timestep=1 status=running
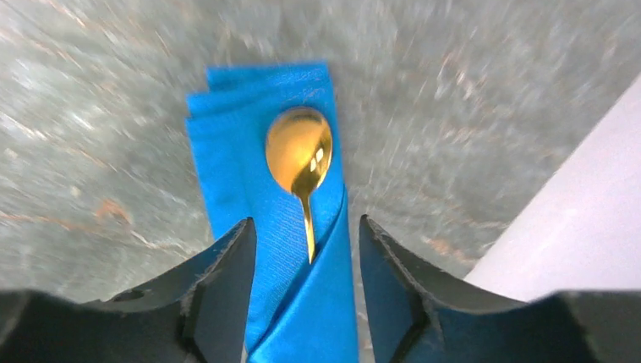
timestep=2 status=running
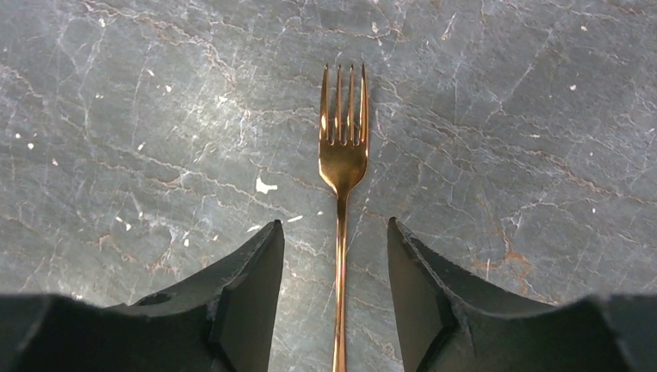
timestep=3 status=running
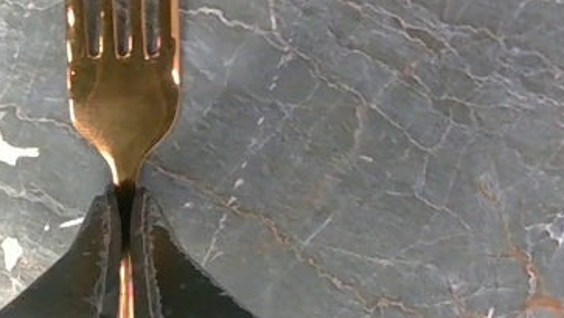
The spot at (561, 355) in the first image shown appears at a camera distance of four centimetres.
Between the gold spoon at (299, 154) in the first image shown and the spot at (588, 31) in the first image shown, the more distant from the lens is the spot at (588, 31) in the first image shown.
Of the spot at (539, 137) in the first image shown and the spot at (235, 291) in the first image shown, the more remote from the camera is the spot at (539, 137) in the first image shown.
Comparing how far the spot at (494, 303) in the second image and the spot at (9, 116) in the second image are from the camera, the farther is the spot at (9, 116) in the second image.
